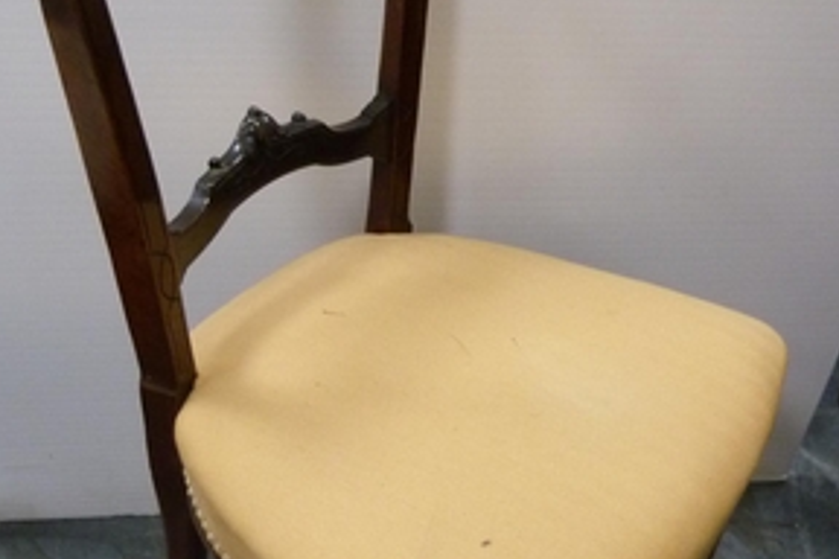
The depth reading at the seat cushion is 76 cm.
